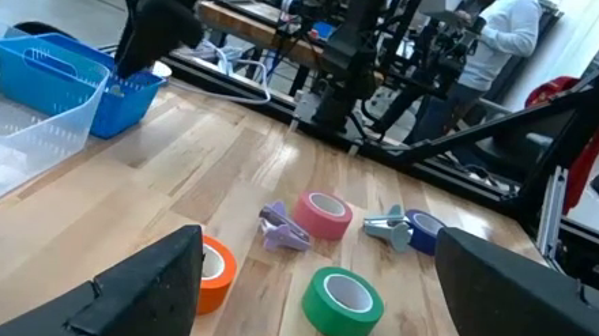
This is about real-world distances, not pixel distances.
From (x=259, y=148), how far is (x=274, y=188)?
0.108 metres

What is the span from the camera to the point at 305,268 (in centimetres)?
40.9

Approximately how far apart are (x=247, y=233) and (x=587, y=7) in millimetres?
4725

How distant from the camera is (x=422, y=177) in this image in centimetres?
77.7

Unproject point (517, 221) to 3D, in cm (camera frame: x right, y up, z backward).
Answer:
(38.2, -9.3, -78.4)

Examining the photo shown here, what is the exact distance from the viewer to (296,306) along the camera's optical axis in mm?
357

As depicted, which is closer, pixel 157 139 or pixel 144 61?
pixel 144 61

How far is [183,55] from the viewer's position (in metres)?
0.825

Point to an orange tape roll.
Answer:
[206, 268]

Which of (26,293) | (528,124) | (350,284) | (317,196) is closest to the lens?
(26,293)

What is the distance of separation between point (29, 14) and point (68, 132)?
3989 millimetres

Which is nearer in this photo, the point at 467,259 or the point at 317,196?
the point at 467,259

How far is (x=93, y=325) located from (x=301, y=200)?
0.421 meters

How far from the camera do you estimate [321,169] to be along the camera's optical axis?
25.52 inches

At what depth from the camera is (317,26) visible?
82.89 inches

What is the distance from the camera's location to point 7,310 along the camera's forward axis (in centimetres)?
25.1

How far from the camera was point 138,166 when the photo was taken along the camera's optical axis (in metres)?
0.454

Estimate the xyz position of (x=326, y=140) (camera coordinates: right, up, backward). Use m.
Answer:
(0.045, 0.047, -0.764)
